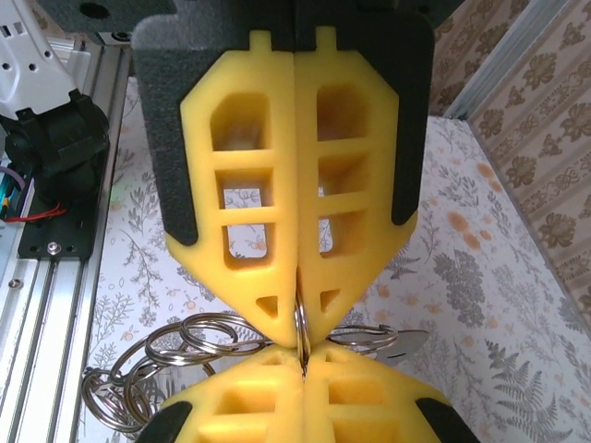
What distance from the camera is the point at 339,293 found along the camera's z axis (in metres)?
0.080

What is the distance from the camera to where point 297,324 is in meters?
0.080

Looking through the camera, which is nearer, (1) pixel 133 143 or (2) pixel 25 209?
(2) pixel 25 209

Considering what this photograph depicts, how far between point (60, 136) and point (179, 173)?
0.356 metres

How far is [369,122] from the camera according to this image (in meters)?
0.070

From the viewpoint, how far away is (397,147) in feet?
0.235

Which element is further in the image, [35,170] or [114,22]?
[35,170]

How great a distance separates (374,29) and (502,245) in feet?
2.176

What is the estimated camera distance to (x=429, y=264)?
55.5 cm

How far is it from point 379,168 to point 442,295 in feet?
1.678

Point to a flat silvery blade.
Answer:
(399,341)

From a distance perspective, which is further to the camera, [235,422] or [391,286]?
[391,286]

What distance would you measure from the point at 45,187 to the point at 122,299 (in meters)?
0.151

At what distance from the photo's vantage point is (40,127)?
0.328 metres

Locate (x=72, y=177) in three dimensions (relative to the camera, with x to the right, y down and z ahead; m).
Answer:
(-0.249, -0.048, 0.395)

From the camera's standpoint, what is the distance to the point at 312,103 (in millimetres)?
66

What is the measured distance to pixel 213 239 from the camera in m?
0.070

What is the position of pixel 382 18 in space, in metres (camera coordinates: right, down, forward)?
(0.015, -0.036, 0.063)
